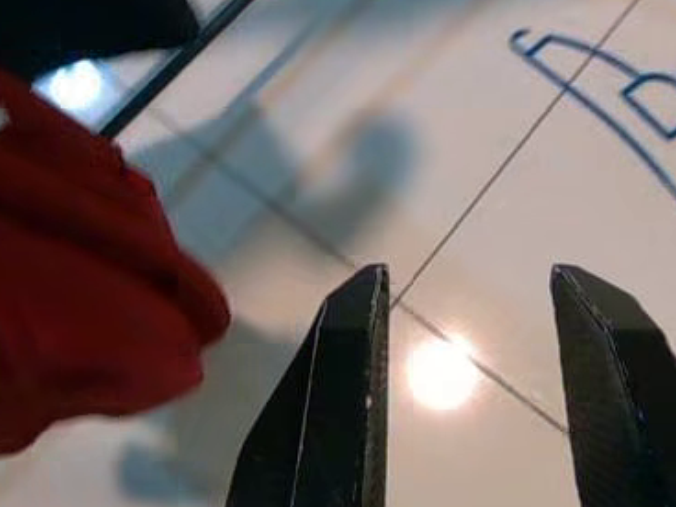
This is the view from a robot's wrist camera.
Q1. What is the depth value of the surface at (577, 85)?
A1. 0.765m

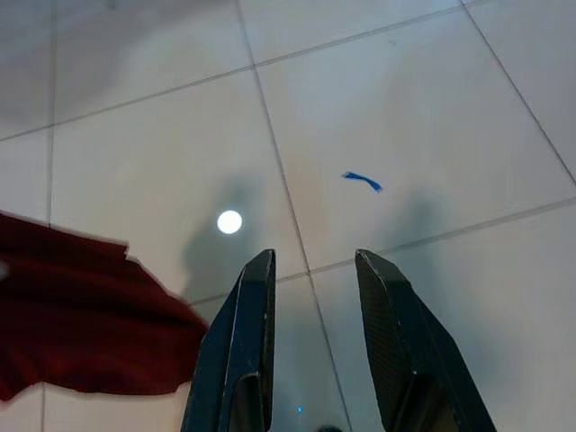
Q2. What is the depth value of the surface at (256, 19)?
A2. 1.057m

